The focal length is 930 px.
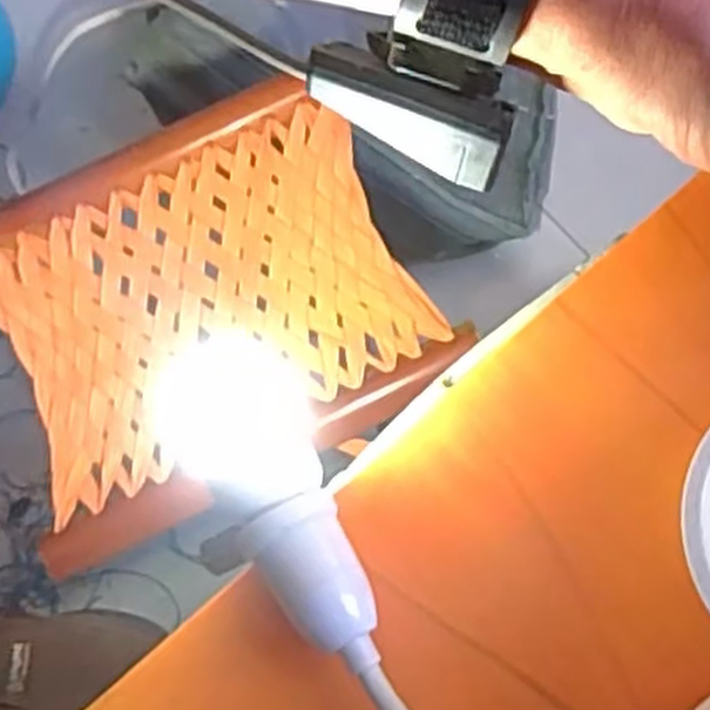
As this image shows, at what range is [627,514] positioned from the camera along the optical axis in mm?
344

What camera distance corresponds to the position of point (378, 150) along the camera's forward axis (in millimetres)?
862

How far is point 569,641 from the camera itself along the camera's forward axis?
339mm

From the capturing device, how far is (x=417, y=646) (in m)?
0.351

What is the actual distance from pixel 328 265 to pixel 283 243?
0.116 ft

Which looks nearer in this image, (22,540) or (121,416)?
(121,416)

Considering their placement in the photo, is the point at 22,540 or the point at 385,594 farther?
the point at 22,540

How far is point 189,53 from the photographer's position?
81.7cm

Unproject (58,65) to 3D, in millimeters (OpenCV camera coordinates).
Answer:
(-279, -283, 1022)

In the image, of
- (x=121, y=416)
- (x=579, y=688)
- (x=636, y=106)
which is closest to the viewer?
(x=636, y=106)

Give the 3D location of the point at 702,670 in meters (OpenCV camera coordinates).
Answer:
(0.130, 0.119, 0.326)

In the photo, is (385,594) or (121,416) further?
(121,416)

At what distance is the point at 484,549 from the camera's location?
355mm

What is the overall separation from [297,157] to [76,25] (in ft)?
1.465

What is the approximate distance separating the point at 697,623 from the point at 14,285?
0.533 metres

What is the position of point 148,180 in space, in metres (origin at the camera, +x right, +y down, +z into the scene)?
(-0.135, -0.119, 0.698)

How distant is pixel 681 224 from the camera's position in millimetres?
366

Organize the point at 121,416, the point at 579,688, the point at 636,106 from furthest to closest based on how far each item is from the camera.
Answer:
1. the point at 121,416
2. the point at 579,688
3. the point at 636,106

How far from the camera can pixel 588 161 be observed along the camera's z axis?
3.275ft

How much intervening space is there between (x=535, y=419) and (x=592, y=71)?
0.135 meters

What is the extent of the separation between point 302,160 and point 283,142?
0.018 metres

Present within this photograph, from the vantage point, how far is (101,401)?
0.677m

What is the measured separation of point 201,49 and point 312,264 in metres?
0.256
